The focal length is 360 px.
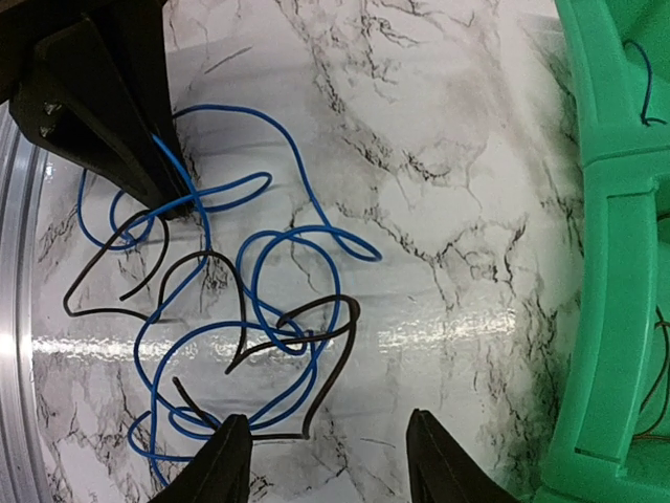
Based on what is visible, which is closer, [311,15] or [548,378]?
[548,378]

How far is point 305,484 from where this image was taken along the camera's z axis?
124 mm

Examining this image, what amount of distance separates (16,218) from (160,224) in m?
0.117

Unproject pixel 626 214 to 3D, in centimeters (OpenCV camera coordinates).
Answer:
(10.5, -1.2, 9.6)

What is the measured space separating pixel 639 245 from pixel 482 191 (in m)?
0.071

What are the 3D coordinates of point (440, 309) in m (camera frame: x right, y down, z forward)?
(0.044, 0.024, 0.135)

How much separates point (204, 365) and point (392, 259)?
0.088 m

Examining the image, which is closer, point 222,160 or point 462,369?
point 462,369

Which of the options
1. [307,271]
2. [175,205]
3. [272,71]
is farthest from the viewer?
[272,71]

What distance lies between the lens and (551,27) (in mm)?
162

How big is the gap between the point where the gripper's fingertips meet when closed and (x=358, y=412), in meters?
0.039

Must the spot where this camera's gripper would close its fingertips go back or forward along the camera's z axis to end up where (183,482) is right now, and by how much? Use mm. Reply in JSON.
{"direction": "back", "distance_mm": 34}

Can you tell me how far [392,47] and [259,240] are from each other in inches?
4.65

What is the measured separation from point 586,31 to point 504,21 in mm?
58

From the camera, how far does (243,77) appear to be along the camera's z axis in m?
0.166

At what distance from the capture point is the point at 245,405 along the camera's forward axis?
0.133m

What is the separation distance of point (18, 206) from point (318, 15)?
21.5cm

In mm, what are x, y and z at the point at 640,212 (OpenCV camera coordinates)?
(108, -13, 92)

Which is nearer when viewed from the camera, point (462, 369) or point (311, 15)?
point (462, 369)

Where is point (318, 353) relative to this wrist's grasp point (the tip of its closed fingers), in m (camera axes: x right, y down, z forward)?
(-0.004, -0.011, 0.042)

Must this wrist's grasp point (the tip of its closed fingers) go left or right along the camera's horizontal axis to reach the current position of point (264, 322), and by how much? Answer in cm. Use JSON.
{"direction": "left", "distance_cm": 2.6}

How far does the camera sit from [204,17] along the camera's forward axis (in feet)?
0.594

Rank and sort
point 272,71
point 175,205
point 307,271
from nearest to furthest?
point 175,205 → point 307,271 → point 272,71

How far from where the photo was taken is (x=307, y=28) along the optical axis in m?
0.171

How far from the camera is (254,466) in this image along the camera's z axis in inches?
5.02

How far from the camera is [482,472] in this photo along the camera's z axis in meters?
0.061

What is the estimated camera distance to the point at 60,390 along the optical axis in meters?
0.140
